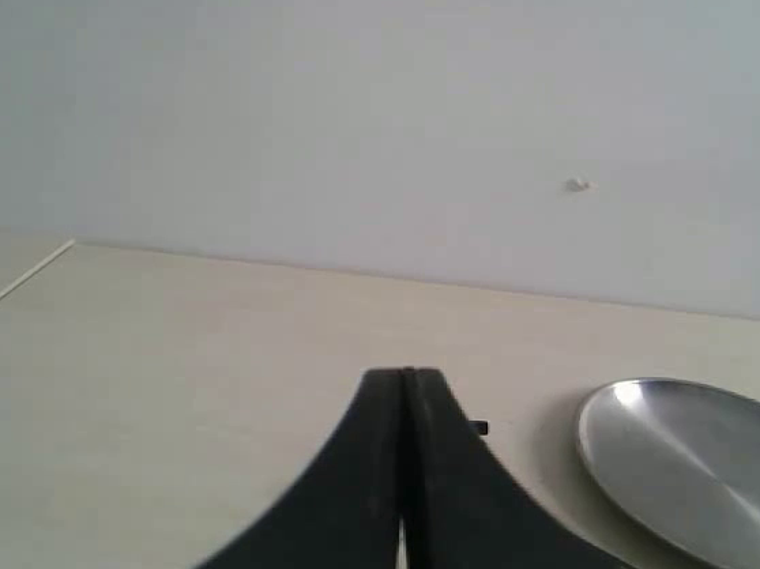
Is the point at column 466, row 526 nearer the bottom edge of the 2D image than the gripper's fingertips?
Yes

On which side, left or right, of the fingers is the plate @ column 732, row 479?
Right

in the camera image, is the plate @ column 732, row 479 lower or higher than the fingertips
Lower

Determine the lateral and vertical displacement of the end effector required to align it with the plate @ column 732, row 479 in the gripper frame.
Right by 22.4 centimeters, down by 24.4 centimeters

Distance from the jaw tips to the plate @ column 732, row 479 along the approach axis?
27.4 centimeters

